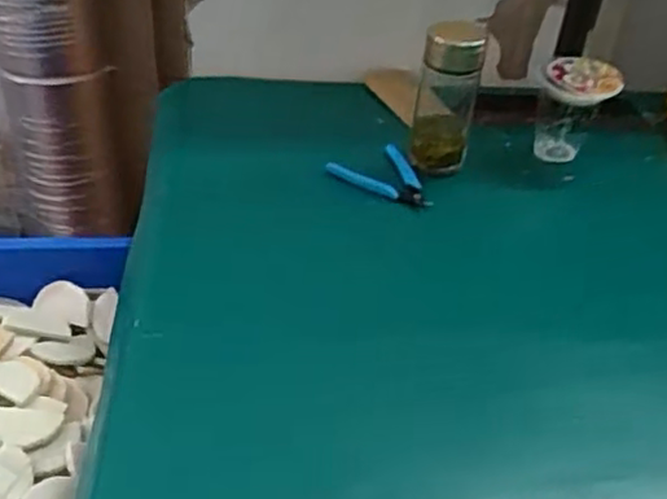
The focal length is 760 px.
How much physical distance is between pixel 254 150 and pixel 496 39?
0.387 metres

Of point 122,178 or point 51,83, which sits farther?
point 122,178

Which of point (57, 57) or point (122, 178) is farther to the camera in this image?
point (122, 178)

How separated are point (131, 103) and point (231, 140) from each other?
1.490 ft

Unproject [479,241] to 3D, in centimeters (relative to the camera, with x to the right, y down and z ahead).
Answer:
(15.4, -0.8, 81.1)

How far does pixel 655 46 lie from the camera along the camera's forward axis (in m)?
1.426

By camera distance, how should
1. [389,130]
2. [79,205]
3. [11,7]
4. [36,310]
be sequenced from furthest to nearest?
[79,205]
[11,7]
[389,130]
[36,310]

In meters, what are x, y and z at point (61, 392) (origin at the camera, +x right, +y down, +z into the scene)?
(-0.266, 0.139, 0.736)

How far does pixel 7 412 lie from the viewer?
2.261ft

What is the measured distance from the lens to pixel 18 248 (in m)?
0.821

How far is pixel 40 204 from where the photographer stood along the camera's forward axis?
131.5 cm

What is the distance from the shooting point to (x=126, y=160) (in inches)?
51.95

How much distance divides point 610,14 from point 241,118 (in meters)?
0.505

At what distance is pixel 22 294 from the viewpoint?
855mm

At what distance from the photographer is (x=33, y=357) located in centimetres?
76.6

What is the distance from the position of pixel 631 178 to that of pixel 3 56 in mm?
915

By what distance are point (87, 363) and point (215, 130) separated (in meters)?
0.331

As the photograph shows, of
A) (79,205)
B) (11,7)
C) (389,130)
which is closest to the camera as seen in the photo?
(389,130)

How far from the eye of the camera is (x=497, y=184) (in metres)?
0.873

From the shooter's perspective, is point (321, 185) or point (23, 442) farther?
point (321, 185)

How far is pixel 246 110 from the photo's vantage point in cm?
100.5

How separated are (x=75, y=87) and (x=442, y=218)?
68.3 cm

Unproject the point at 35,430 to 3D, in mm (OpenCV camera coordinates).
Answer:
(-268, 163, 675)
